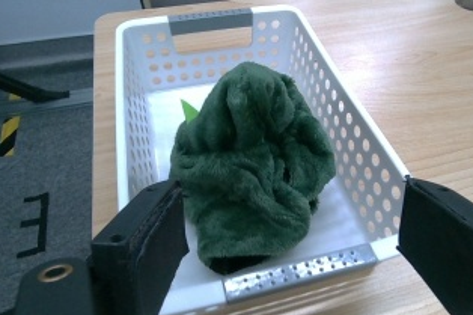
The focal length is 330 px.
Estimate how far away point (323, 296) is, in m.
0.232
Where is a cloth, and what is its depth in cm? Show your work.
Pixel: (249, 172)
Edges: (219, 80), (284, 252)
Size in the image = √((284 - 219)² + (252 - 80)²) = 184 px
Real size ≈ 11.7 cm
Distance = focal length × real size / size in the image = 330 × 11.7 / 184 = 21.0 cm
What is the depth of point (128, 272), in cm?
6.7
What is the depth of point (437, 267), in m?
0.084
